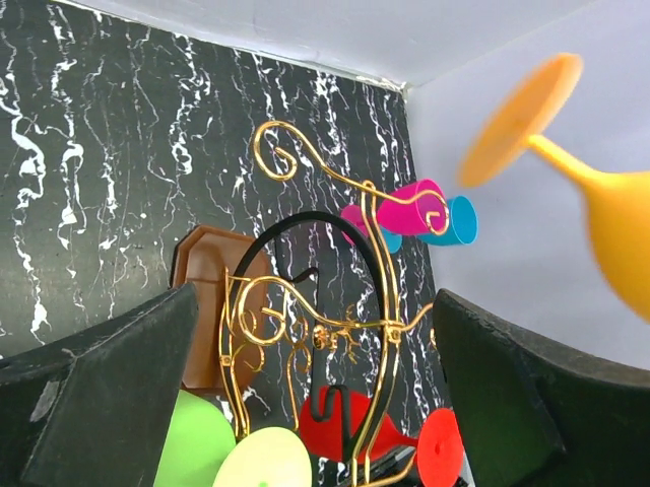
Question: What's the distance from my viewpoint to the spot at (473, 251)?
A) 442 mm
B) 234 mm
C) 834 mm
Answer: C

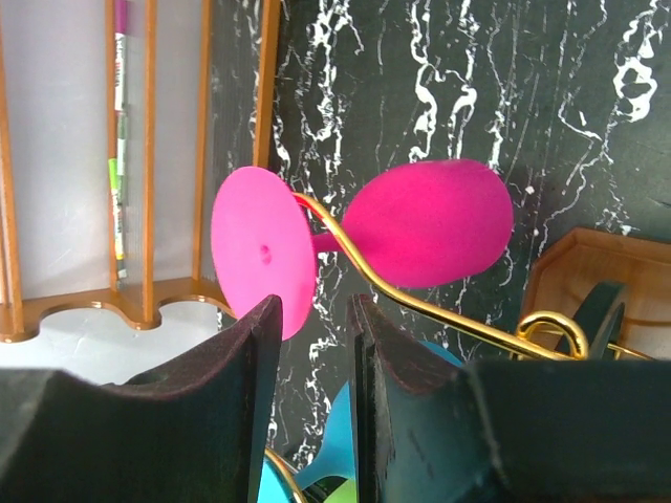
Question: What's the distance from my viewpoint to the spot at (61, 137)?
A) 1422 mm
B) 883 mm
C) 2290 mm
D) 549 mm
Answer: D

